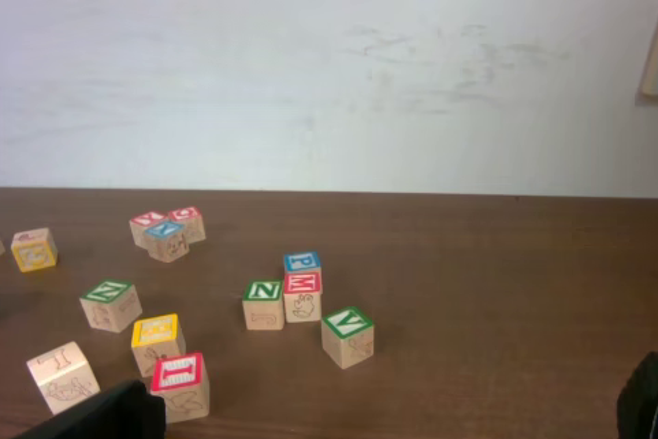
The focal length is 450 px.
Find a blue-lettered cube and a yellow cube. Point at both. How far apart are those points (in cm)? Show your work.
Blue-lettered cube: pixel (167, 244), depth ≈ 45.5 cm
Yellow cube: pixel (33, 246), depth ≈ 44.0 cm
Offset across the image ≈ 12.8 cm
Depth offset = 45.5 - 44.0 = 1.5 cm
Straight-line distance = sqrt(offset across the image^2 + depth offset^2) = sqrt(12.8^2 + 1.5^2) = 12.9 cm
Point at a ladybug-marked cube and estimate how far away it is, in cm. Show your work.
Pixel: (346, 327)
Opposite edges: (338, 312), (359, 361)
Apparent span = sqrt((359 - 338)^2 + (361 - 312)^2) = 53 px
Physical span ≈ 4.0 cm
Distance from the camera = focal length * physical span / apparent span = 450 * 4.0 / 53 = 34.0 cm
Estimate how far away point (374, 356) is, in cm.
34.6
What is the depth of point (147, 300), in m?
0.406
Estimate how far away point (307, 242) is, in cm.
50.4
